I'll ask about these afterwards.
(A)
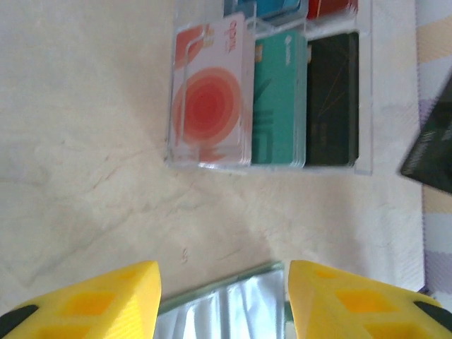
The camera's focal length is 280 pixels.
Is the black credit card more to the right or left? right
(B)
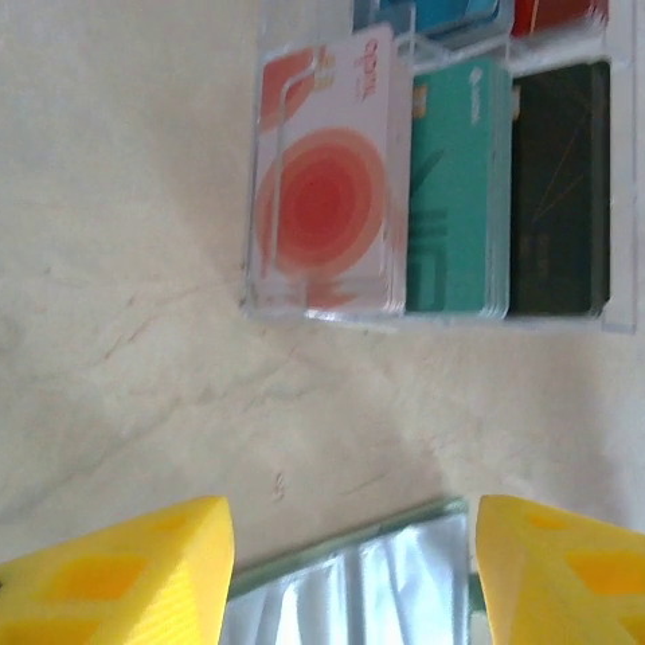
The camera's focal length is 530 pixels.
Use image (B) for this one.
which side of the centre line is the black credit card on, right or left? right
